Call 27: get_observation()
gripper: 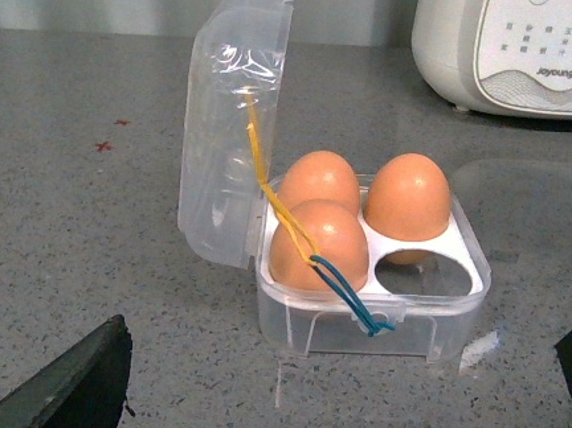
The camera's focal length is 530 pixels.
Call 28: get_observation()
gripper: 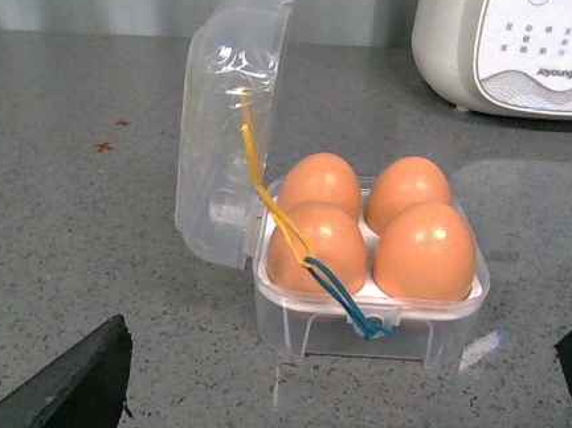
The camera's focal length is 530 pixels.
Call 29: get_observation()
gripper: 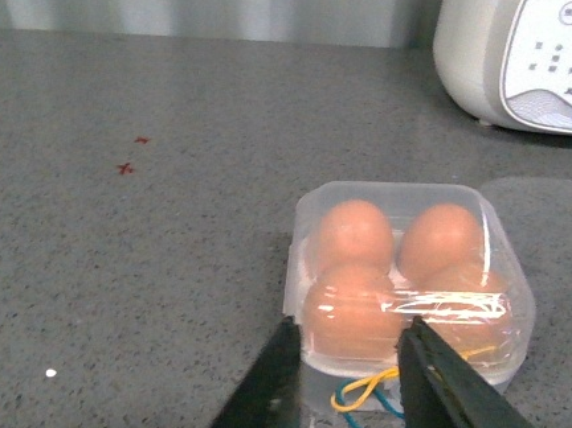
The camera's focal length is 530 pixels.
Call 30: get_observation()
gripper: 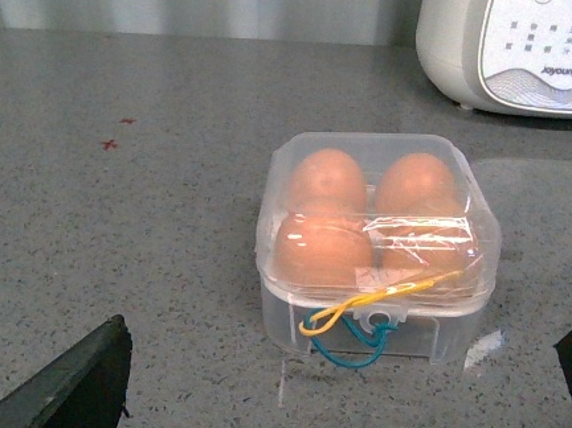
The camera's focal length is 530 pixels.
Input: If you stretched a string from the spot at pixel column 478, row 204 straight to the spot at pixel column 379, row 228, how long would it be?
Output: 5.2 cm
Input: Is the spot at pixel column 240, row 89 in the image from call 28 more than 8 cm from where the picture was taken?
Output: Yes
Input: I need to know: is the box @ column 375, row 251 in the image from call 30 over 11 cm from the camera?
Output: Yes
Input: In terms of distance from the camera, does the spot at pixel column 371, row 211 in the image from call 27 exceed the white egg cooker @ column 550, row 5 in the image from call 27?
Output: No
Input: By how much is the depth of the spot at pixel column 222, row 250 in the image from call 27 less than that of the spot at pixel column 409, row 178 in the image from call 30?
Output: 4.2 cm
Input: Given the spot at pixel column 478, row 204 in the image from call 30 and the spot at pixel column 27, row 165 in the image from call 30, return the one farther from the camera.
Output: The spot at pixel column 27, row 165 in the image from call 30
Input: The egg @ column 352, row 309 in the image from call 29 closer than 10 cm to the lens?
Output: No
